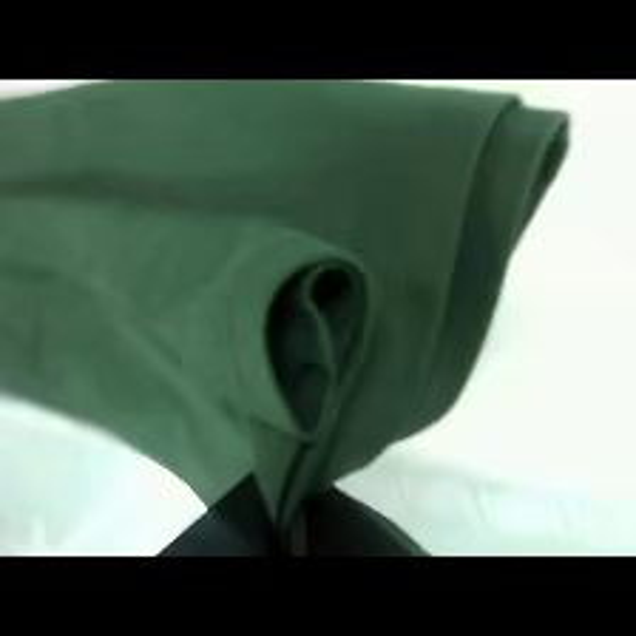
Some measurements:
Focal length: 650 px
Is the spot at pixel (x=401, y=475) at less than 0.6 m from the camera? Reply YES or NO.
YES
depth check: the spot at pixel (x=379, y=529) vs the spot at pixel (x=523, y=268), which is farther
the spot at pixel (x=523, y=268)
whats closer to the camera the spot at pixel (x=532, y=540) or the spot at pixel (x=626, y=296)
the spot at pixel (x=626, y=296)
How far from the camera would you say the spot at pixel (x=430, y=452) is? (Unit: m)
approximately 0.301 m
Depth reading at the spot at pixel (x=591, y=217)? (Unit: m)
approximately 0.229 m
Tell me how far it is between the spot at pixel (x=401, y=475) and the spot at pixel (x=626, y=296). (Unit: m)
approximately 0.131 m
